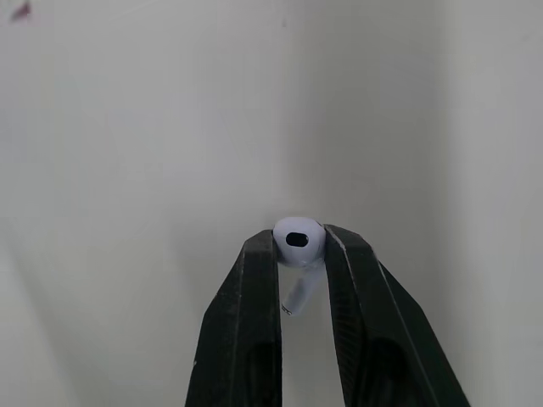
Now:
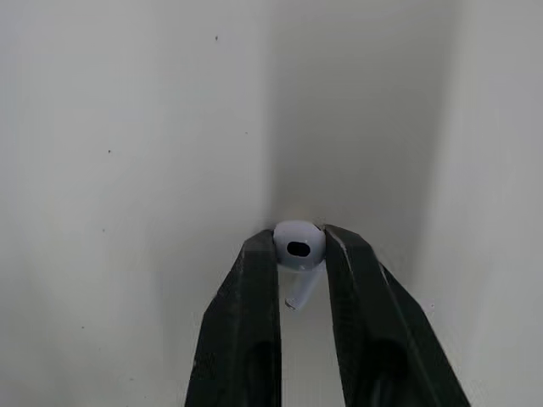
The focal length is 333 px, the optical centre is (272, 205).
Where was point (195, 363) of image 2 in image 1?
on the gripper
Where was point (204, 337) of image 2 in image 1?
on the gripper
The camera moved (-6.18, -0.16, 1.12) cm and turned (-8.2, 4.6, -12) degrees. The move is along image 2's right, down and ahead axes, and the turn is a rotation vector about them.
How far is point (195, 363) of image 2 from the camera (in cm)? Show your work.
Match in image 1: it moves with the camera, so can't triangulate
Depth by eye ≈ 6.1 cm
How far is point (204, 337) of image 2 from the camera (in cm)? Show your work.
Match in image 1: it moves with the camera, so can't triangulate
Depth by eye ≈ 6.5 cm
